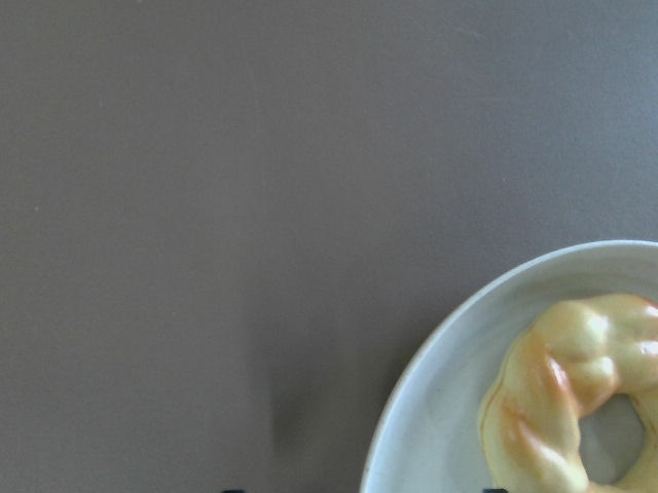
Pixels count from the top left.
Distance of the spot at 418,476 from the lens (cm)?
approx. 17.5 centimeters
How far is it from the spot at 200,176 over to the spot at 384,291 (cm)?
approx. 8.2 centimeters
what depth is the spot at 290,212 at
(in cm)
approx. 18.1 centimeters
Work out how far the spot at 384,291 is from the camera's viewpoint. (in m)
approx. 0.186 meters
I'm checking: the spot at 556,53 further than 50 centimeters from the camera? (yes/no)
no
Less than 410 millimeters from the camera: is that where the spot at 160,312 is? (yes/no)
yes
